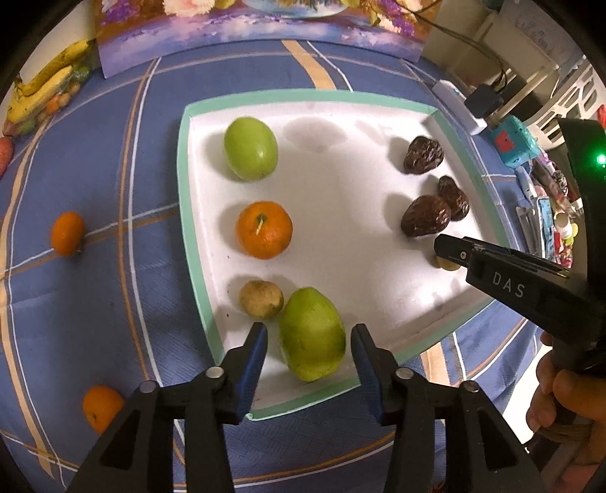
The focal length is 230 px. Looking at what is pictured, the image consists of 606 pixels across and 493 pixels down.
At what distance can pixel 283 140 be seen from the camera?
0.589 ft

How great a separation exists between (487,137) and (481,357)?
402mm

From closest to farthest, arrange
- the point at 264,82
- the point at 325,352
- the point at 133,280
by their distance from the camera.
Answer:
the point at 325,352 < the point at 133,280 < the point at 264,82

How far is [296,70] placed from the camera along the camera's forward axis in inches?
8.10

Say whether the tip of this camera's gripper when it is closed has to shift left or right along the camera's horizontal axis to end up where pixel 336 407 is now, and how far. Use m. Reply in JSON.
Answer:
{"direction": "right", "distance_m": 0.021}

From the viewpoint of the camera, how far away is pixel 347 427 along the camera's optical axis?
0.450 ft

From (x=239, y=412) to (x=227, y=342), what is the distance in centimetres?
7.7

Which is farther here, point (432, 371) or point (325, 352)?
point (432, 371)

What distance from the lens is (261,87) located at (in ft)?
0.619

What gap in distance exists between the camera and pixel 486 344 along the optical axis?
18.2cm

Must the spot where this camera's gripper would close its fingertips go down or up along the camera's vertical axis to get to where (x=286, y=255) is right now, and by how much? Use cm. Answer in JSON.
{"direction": "up", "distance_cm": 4.2}

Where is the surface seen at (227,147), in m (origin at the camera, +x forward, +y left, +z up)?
(0.136, 0.053, 0.080)

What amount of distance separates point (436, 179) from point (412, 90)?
0.626 feet

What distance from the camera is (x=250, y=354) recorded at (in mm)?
89

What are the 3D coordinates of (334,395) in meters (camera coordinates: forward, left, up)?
(0.118, -0.016, -0.073)

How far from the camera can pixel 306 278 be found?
15.7cm

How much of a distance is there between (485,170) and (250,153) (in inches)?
13.35

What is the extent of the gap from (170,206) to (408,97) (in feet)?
1.103

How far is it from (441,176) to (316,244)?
178mm

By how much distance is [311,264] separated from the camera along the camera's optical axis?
160 millimetres

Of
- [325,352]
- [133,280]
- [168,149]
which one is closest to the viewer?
[325,352]

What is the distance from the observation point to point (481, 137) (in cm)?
28.6

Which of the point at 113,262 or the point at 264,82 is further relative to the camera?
the point at 264,82

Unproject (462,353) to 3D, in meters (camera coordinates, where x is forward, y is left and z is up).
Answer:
(0.173, -0.147, -0.082)

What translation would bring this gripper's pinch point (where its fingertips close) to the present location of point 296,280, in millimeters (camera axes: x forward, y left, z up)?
(25, 7, 26)

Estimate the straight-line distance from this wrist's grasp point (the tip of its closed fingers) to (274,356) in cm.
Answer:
3.2

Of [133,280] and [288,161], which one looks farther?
[288,161]
